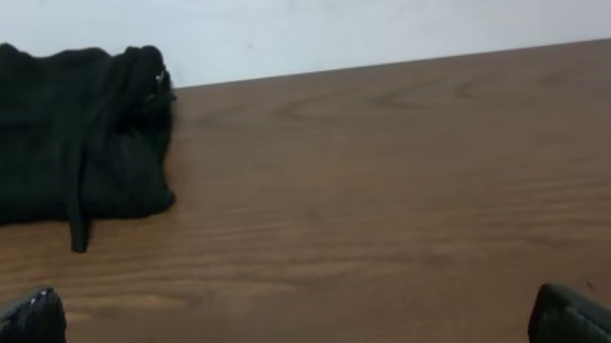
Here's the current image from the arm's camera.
**Question:** How far ahead of the fingertips, in the direction they point, is the black soft fabric garment at pixel (37, 145)? A rough figure will do. Reply in plain English.
**Answer:** It's 295 mm.

**Question:** How far do I need to slide sideways to line up with the black soft fabric garment at pixel (37, 145)? A rough figure will do. Reply in plain English.
**Answer:** Roughly 212 mm to the left for the black soft fabric garment at pixel (37, 145).

